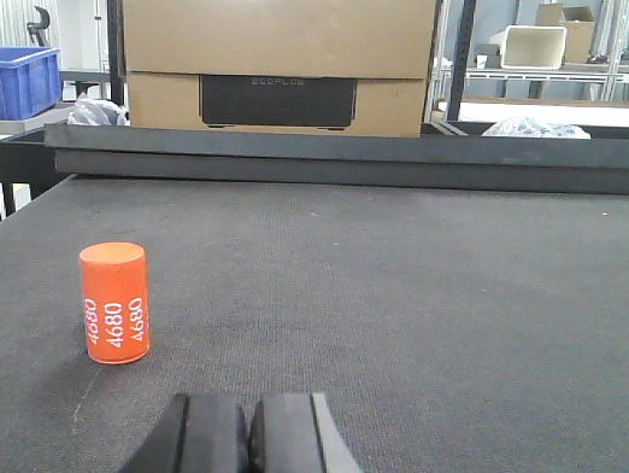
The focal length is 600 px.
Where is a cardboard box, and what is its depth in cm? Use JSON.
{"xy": [276, 60], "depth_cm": 90.7}
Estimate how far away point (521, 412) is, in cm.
39.2
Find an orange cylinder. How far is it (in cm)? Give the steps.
Position in the image: (112, 302)
Endpoints: (111, 241), (122, 364)
Apparent span = sqrt((122 - 111)^2 + (364 - 241)^2) = 123 px
True span ≈ 9.0 cm
Distance = focal length * true span / apparent span = 600 * 9.0 / 123 = 43.9 cm
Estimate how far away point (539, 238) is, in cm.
72.6
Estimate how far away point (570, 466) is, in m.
0.345
